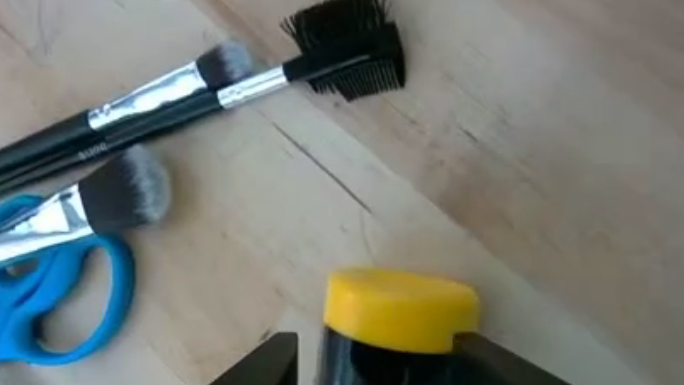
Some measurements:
Expressed in the hand's own frame, the displacement to the yellow cap seen at column 395, row 314 is 3 mm to the right, 8 mm up and 1 mm forward.
